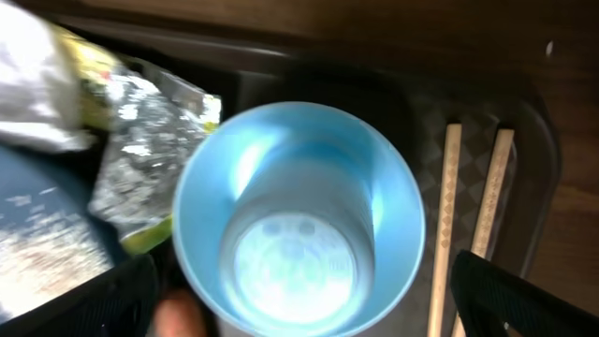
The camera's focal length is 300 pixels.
From the camera's point of view, which is nearer: the surface at (37, 164) or the surface at (92, 146)?
Answer:
The surface at (37, 164)
Depth to the surface at (138, 262), please.
Answer:
3 inches
How far off is the surface at (397, 39) from the surface at (476, 279)?
Answer:
5 inches
Relative to the camera, is the surface at (495, 173) farther off than the surface at (476, 279)? Return a boolean.
Answer:
True
From the camera, how far is the surface at (397, 39)?
Answer:
7 inches
Tell me how far into the scene the surface at (490, 231) sits, measured from the camera.
Answer:
7 inches
I'd like to know the distance between the surface at (37, 164) and the surface at (138, 262).
Answer:
5 inches
distance from the surface at (92, 146) to the surface at (495, 173)?
Answer:
9 inches
